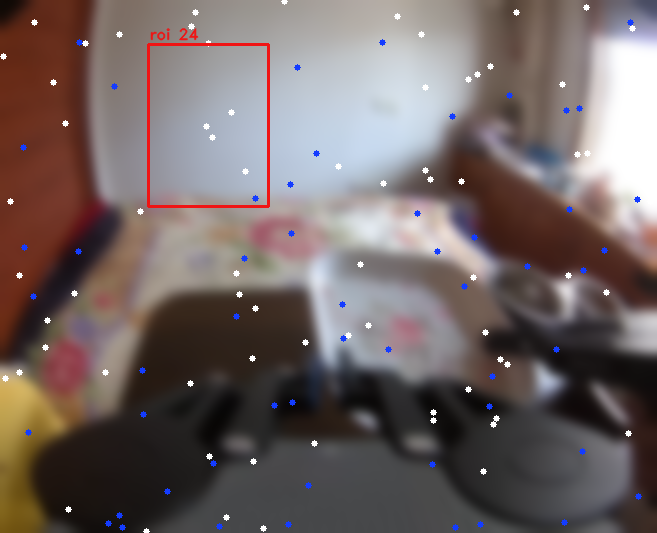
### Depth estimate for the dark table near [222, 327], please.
0.9ft

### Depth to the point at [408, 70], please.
5.3ft

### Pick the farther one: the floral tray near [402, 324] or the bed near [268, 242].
the bed

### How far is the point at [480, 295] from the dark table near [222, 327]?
0.8ft

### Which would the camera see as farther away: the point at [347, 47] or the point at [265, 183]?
the point at [265, 183]

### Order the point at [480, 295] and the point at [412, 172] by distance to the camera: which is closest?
the point at [480, 295]

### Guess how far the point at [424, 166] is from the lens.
6.7ft

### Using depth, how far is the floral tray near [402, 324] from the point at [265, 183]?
6.3ft

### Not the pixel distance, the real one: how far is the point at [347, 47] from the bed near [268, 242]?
4.7ft

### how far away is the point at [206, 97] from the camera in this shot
4.8ft

